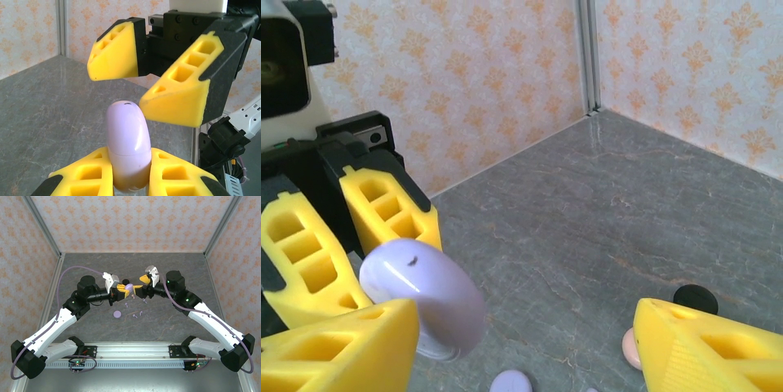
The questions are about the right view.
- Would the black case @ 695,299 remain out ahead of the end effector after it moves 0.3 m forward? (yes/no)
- no
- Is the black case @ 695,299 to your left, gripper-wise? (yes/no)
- no
